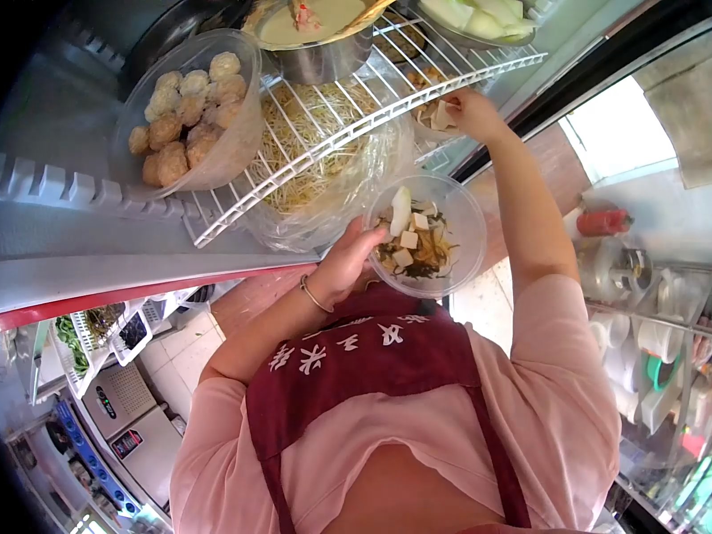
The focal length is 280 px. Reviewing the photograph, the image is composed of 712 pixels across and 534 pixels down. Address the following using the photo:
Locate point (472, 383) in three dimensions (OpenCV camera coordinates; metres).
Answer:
(0.100, 0.102, 0.207)

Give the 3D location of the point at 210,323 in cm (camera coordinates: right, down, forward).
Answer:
(-90.3, 33.0, 148.8)

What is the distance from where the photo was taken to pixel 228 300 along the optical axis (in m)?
1.419

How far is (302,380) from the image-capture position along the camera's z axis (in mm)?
228

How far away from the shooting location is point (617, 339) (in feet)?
3.638

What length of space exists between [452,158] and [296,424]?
807mm

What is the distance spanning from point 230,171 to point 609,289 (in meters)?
1.473

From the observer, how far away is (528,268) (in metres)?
0.287

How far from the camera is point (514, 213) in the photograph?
0.312 meters

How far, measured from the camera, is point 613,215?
1138 millimetres

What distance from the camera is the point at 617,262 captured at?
2.701ft

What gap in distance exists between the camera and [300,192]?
464 millimetres

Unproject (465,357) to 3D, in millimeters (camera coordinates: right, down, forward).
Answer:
(102, 86, 236)

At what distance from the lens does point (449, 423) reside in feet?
0.606
